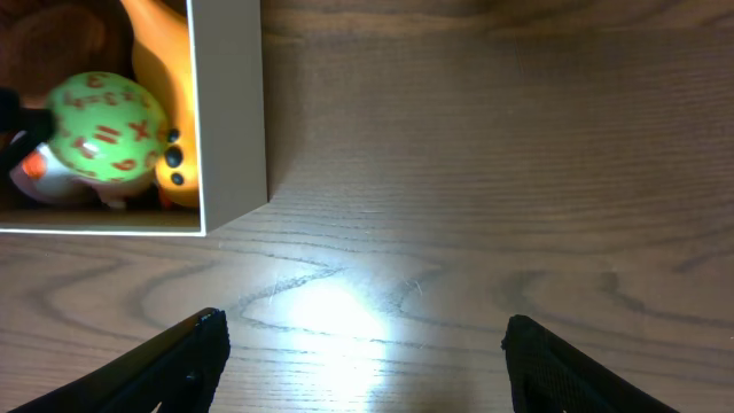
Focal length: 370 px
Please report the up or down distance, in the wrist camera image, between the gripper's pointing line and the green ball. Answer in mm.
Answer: up by 19
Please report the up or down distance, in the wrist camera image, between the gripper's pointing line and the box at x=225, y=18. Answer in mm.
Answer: up by 81
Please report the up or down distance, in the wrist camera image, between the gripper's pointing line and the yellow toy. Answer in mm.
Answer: up by 62
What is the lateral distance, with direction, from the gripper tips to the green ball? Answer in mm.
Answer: left by 142
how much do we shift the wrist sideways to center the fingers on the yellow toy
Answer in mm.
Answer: left by 128
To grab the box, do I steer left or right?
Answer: left
